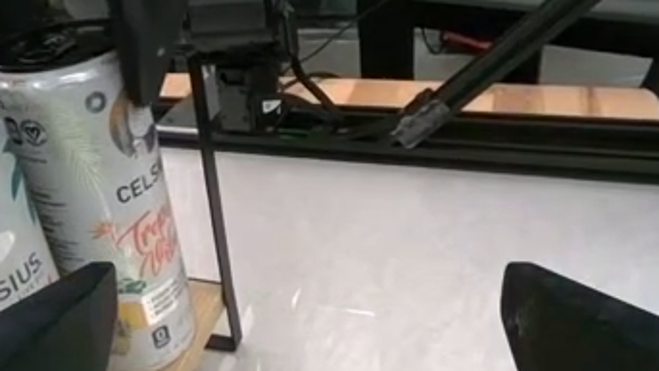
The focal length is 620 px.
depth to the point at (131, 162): 0.223 m
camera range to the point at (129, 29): 0.193 m
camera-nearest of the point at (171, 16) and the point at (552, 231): The point at (171, 16)
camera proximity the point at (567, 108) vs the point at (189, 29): The point at (189, 29)
